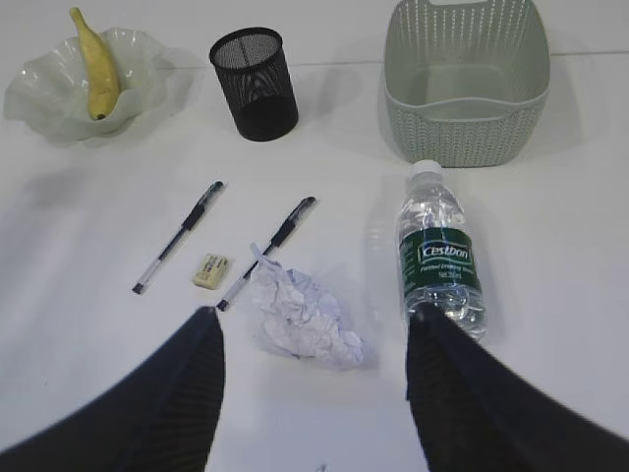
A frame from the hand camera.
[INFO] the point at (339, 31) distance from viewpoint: 28.0 inches.
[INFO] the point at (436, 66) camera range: 24.3 inches.
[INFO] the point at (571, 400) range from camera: 13.8 inches.
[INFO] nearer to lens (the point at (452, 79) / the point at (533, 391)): The point at (533, 391).
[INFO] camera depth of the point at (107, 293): 19.0 inches.
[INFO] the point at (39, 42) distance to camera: 33.5 inches.
